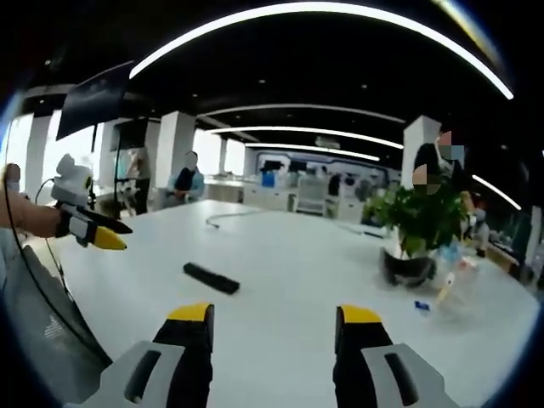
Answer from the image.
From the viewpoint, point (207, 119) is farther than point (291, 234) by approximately 3.553m.
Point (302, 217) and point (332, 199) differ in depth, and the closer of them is point (302, 217).
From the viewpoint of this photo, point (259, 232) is 0.731m away.
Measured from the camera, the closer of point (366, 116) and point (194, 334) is point (194, 334).
